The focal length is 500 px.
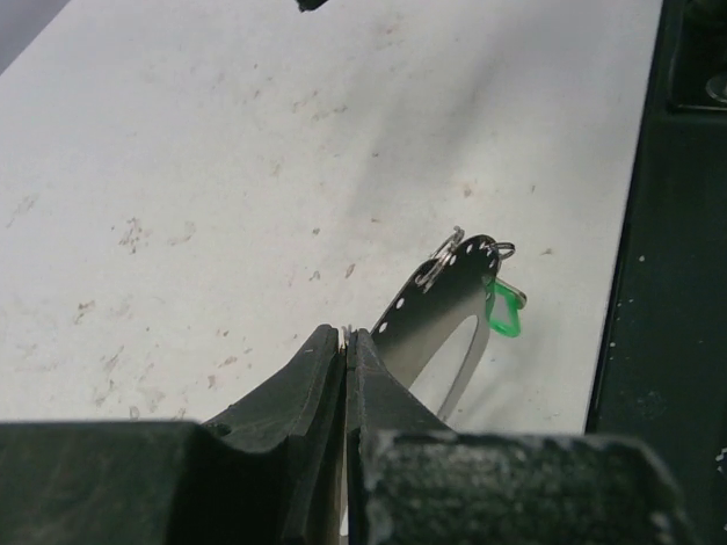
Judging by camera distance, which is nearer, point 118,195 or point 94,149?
point 118,195

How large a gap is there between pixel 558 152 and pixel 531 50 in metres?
0.111

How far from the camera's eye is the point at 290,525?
0.203 ft

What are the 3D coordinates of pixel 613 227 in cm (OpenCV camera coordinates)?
(15.1, -2.7, 30.2)

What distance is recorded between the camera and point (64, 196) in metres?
0.454

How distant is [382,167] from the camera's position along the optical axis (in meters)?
0.374

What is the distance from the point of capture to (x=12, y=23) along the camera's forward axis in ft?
2.106

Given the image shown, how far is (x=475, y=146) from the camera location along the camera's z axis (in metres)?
0.361

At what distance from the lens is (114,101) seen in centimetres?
51.3

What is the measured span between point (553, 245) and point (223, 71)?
1.185 feet

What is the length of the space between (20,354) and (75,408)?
0.079 metres

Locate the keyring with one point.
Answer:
(442,302)

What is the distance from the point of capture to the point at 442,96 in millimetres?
396

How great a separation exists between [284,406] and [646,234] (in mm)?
280

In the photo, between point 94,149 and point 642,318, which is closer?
point 642,318

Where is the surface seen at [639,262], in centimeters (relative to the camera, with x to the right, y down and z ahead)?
(15.8, -0.6, 28.7)

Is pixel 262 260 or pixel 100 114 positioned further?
pixel 100 114

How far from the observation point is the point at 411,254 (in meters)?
0.329
